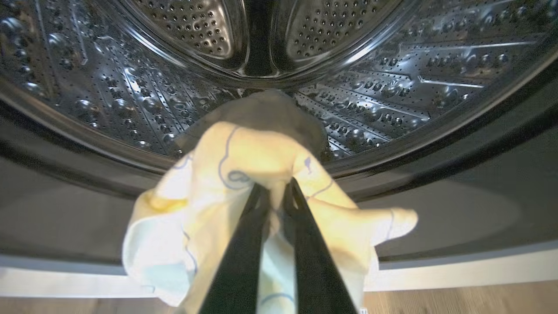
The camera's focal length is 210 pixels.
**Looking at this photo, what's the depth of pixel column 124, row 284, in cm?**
Approx. 20.5 cm

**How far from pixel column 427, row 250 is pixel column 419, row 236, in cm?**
Approx. 0.9 cm

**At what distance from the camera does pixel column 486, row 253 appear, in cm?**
Approx. 10.6 cm

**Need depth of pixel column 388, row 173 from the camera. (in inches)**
Approx. 6.1 in

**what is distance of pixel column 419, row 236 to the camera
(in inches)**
Approx. 5.1 in

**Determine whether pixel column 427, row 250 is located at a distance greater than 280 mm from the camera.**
No

